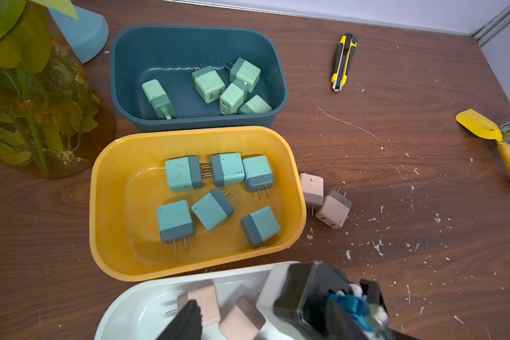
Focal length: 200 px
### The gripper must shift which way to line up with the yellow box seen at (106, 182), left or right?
Left.

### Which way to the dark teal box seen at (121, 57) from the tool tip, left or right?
Left.

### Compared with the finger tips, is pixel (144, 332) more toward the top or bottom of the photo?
Bottom.

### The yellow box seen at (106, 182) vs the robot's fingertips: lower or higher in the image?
Higher.

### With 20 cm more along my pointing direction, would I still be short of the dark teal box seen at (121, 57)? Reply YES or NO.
YES.

